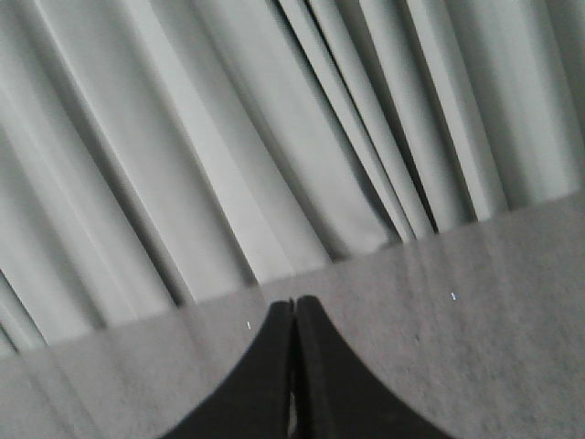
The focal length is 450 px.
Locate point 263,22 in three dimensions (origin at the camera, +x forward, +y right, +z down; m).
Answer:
(0.651, -0.047, -0.271)

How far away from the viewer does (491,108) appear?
2.132ft

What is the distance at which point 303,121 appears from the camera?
27.03 inches

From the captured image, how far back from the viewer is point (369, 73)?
657 millimetres

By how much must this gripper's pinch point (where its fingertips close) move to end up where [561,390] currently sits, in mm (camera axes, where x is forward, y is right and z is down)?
(205, 189, 97)

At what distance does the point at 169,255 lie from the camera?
77.3 centimetres

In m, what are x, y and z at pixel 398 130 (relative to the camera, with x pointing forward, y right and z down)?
(0.675, 0.155, -0.120)

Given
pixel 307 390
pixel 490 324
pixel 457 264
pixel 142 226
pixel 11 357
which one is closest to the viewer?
pixel 307 390

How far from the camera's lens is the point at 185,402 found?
0.497m

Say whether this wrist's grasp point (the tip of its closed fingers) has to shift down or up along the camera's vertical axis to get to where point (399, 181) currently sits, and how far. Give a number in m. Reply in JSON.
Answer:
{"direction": "up", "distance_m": 0.075}

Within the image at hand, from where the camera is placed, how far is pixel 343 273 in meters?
0.649

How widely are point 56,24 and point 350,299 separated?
57.2 centimetres

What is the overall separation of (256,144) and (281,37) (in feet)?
0.519

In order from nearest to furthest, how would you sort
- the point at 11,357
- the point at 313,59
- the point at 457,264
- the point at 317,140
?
1. the point at 457,264
2. the point at 313,59
3. the point at 317,140
4. the point at 11,357

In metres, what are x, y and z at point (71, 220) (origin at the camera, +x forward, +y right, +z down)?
(0.777, -0.386, 0.019)

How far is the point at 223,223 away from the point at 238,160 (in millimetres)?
132

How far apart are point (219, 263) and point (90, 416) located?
284mm

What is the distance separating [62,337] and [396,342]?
0.662 meters

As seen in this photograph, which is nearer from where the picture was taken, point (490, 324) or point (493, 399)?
point (493, 399)

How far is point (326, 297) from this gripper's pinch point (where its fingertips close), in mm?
491

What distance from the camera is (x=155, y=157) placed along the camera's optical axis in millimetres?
705

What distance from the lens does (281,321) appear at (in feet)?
0.322

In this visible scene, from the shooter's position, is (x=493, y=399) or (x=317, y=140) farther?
(x=317, y=140)

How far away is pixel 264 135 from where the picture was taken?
0.698 metres

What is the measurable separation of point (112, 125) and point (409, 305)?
0.502 m

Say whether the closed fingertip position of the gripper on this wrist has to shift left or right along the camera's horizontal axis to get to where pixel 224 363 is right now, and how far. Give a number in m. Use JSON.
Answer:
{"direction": "left", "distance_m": 0.087}

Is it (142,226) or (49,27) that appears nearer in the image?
(49,27)
